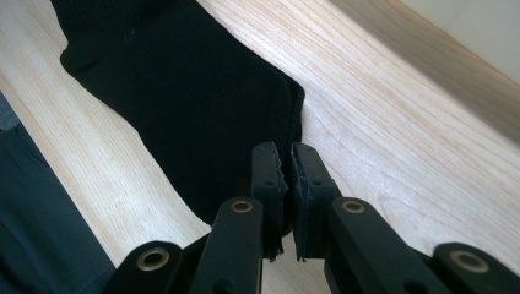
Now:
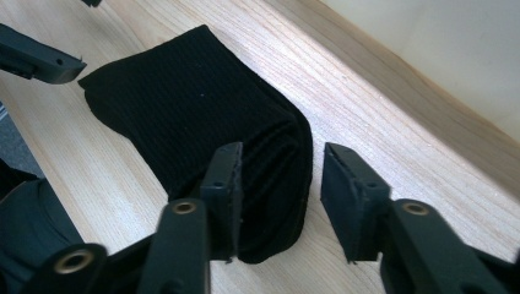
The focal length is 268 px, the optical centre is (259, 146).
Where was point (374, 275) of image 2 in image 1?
hidden
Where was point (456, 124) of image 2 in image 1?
[414, 38]
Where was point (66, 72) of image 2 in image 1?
moved
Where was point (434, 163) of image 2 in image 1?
[390, 77]
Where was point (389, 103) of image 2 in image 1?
[349, 21]
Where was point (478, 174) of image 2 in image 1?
[432, 85]
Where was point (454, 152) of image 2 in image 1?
[410, 65]
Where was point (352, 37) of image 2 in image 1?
out of view
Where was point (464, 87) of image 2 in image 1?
out of view
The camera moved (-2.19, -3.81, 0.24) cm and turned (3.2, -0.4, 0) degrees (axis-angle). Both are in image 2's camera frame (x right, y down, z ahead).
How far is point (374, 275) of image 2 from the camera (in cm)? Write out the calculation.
In image 1: hidden, so can't triangulate
Estimated depth ≈ 13.4 cm
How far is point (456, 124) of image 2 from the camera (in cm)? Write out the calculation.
In image 1: (414, 38)
Lens distortion: small
Without the rotation = (414, 38) rotated by (-3.2, 0.4, 0) degrees = (413, 55)
Disparity in y = 55 - 124 = -69 px
Pixels from centre = 55 - 146 = -91 px
Depth = (focal length × move down - pixels from centre × move ahead) / disparity = (268 × (-3.81) - (-91) × 0.24) / (-69) = (-1021.08 - (-21.84)) / (-69) = -999.24 / (-69) = 14.5 cm
